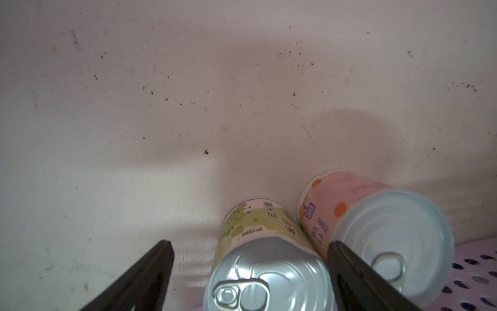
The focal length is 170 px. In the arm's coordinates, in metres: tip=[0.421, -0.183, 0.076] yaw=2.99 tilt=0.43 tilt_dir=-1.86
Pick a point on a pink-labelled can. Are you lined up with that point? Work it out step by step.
Pink-labelled can: pixel (390, 225)
Spot straight below the gripper: (249, 247)
Offset right in the image ≈ 0.083 m
Offset up in the image ≈ 0.010 m
Image right, in the arm's axes = (cos(yaw), sin(yaw)) = (cos(2.99), sin(2.99)) = (-0.989, 0.151)
Image up, in the arm's axes = (-sin(yaw), cos(yaw)) = (-0.151, -0.989)
Move = offset right * image right + offset up * image up = 0.083 * (-0.989, 0.151) + 0.010 * (-0.151, -0.989) = (-0.084, 0.003) m
Goal = tip + move = (0.421, -0.183) + (-0.084, 0.003) = (0.337, -0.180) m
Distance to move = sqrt((-0.084)^2 + 0.003^2) = 0.084 m
Lined up (within 0.02 m)? 0.084 >= 0.02, so no
